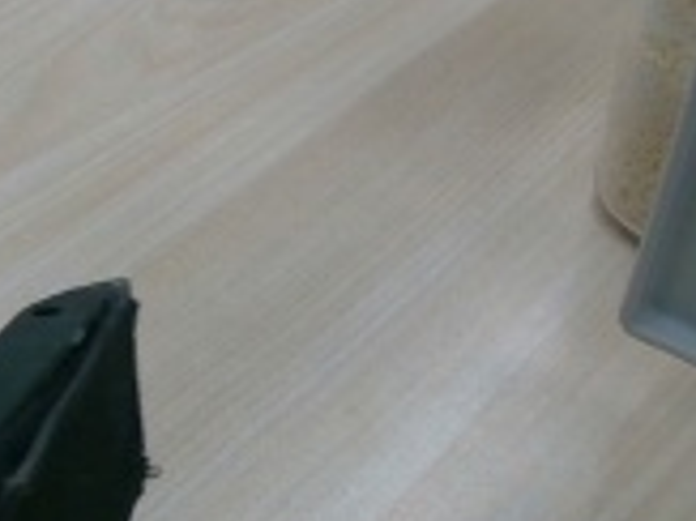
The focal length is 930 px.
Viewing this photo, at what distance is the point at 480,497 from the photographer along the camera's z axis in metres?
0.170

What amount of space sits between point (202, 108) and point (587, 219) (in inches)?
3.99

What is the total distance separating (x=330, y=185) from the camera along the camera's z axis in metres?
0.222

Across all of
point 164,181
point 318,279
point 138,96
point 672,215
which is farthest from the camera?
point 138,96

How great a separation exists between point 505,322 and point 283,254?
0.169ft

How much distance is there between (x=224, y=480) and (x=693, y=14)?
119 mm

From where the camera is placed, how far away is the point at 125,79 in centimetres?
25.0

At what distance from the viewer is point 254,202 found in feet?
0.718

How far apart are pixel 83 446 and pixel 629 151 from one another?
0.142 metres

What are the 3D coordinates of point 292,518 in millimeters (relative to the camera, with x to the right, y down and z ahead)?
(-10, 47, 168)

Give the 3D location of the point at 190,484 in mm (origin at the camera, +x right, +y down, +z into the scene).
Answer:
(-29, 42, 173)

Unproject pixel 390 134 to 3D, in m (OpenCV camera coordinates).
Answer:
(0.011, -0.031, 0.232)

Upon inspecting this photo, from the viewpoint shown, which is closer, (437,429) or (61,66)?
(437,429)

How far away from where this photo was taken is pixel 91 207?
22.0cm

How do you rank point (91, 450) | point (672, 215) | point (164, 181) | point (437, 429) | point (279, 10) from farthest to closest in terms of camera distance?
point (279, 10), point (164, 181), point (437, 429), point (672, 215), point (91, 450)

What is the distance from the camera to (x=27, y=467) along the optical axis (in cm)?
7.1

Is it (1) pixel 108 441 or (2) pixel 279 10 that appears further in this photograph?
(2) pixel 279 10

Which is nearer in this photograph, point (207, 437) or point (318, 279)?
point (207, 437)

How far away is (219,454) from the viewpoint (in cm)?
17.7

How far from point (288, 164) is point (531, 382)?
8.2 cm

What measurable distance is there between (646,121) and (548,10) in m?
0.092

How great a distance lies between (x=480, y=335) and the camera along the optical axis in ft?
0.631

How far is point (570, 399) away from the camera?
0.597 feet
